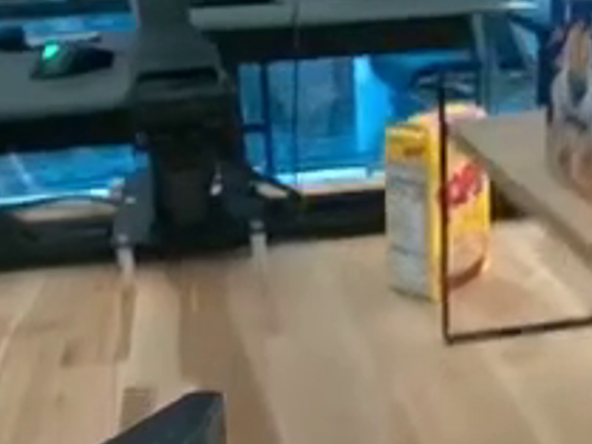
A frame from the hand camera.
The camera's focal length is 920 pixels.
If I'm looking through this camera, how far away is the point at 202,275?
73 cm
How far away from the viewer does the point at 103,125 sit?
112 cm
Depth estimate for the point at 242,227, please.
78 cm
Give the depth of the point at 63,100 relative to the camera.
114 cm
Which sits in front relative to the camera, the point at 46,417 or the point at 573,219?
the point at 573,219
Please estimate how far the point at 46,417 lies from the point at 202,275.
22 cm
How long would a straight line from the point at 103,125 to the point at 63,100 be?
6 cm
